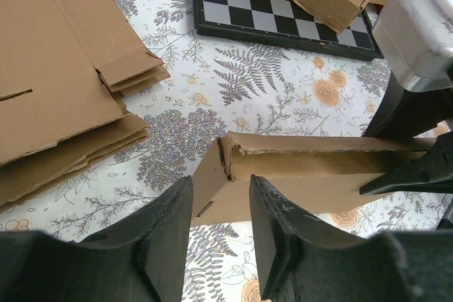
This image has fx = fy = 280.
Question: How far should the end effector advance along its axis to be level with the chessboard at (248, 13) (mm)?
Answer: ~320mm

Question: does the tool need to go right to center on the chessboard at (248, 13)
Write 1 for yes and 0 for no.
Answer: 1

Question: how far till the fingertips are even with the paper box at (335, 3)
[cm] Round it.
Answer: ~35cm

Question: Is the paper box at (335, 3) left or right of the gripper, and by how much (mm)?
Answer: right: 164mm

